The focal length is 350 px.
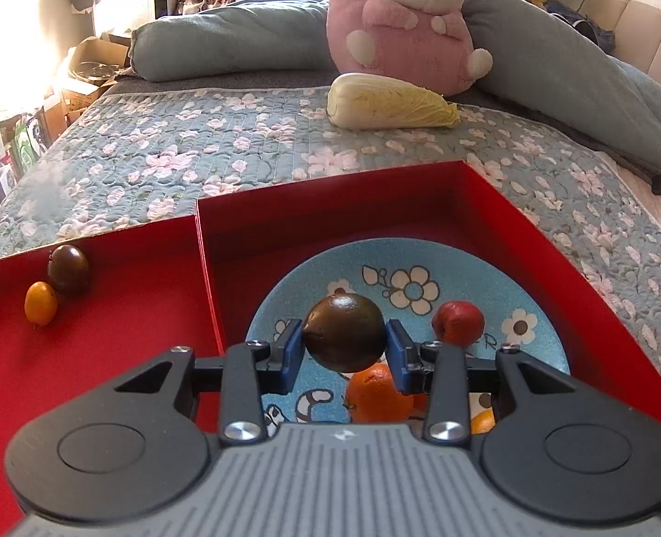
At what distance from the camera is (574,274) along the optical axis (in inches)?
7.75

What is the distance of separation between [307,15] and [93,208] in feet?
1.871

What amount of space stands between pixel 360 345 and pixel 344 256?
118mm

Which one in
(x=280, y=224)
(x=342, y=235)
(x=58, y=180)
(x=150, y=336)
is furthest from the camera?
(x=58, y=180)

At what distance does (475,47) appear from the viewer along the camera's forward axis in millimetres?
602

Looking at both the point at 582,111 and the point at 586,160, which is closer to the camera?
the point at 586,160

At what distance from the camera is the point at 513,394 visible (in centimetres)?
7.0

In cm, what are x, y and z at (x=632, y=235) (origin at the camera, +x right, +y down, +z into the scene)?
(40.7, -3.8, 33.3)

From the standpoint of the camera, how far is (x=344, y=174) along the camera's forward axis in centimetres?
25.4

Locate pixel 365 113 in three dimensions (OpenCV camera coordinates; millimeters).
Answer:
(46, -209, 433)

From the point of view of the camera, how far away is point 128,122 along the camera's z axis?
44.9 centimetres

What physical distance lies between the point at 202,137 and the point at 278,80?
27.1 centimetres

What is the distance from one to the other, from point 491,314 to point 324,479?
215mm

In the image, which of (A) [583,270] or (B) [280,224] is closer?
(B) [280,224]

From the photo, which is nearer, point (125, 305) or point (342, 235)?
point (125, 305)

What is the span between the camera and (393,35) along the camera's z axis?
49.3 centimetres

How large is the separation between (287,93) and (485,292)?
0.480 metres

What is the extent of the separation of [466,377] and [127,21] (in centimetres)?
262.3

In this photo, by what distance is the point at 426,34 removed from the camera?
495mm

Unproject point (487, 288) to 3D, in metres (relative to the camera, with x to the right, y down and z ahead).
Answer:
(0.114, 0.016, 0.234)

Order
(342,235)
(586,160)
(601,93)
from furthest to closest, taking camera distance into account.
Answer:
(601,93)
(586,160)
(342,235)

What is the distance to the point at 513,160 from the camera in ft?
1.416

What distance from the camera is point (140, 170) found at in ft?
1.171
